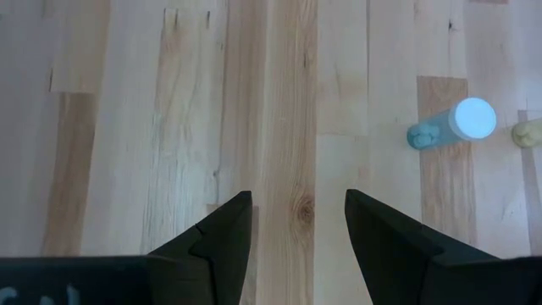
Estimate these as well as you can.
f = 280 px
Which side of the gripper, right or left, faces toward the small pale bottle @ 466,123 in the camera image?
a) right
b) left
a
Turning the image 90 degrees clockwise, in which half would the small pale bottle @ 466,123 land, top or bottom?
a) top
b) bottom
b
